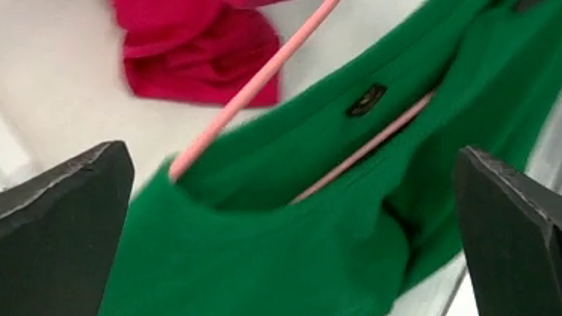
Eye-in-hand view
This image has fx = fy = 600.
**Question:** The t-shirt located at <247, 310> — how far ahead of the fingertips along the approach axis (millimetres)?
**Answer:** 18

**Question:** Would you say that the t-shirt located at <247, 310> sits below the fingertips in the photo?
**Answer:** yes

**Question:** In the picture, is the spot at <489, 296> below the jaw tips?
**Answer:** yes

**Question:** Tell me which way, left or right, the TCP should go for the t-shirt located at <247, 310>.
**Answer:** left

